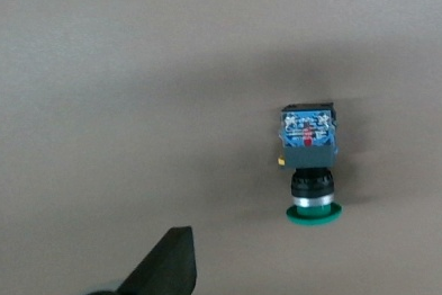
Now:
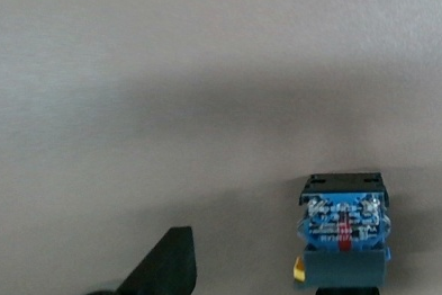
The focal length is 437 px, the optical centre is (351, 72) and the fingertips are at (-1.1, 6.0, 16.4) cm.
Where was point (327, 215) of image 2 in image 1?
[296, 125]
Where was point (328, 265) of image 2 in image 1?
[299, 155]
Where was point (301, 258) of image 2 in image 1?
[282, 152]
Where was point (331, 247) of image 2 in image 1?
[299, 143]
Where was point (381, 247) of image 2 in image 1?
[330, 143]
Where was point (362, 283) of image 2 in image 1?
[319, 164]
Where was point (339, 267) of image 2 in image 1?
[305, 156]
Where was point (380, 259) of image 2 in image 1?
[329, 151]
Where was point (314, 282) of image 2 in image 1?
[290, 165]
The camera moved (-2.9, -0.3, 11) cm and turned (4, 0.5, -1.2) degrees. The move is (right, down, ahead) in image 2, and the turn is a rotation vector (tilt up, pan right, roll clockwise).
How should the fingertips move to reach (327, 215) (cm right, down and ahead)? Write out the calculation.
Same point in image 1: (296, 125)
Lens distortion: small
Without the rotation = (296, 125) rotated by (-4, -0.5, 1.2) degrees = (290, 155)
Shift in y = 155 - 215 = -60 px
Pixels from centre = 155 - 72 = 83 px
Depth = (focal length × move down - pixels from centre × move ahead) / shift = (437 × (-0.3) - 83 × 11) / (-60) = (-131.1 - 913) / (-60) = -1044.1 / (-60) = 17.4 cm
Right of the camera = (x - centre x) × depth / focal length = (327 - 351) × 17.4 / 437 = -1.0 cm
Down from the camera = (y - centre y) × depth / focal length = (215 - 72) × 17.4 / 437 = 5.7 cm
Offset = (right, down, depth) - fingertips = (-1.0, 5.7, 17.4) - (-1.1, 6.0, 16.4) = (0.1, -0.3, 1.0) cm
Between the fingers? maybe
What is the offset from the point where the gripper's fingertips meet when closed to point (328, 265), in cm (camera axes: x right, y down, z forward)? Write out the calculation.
Same point in image 1: (299, 155)
Lens distortion: small
Without the rotation = (299, 155) rotated by (-4, -0.5, 1.2) degrees = (292, 186)
Shift in y = 186 - 265 = -79 px
Pixels from centre = 186 - 72 = 114 px
Depth = (focal length × move down - pixels from centre × move ahead) / shift = (437 × (-0.3) - 114 × 11) / (-79) = (-131.1 - 1254) / (-79) = -1385.1 / (-79) = 17.5 cm
Right of the camera = (x - centre x) × depth / focal length = (328 - 351) × 17.5 / 437 = -0.9 cm
Down from the camera = (y - centre y) × depth / focal length = (265 - 72) × 17.5 / 437 = 7.7 cm
Offset = (right, down, depth) - fingertips = (-0.9, 7.7, 17.5) - (-1.1, 6.0, 16.4) = (0.2, 1.7, 1.1) cm
Between the fingers? no
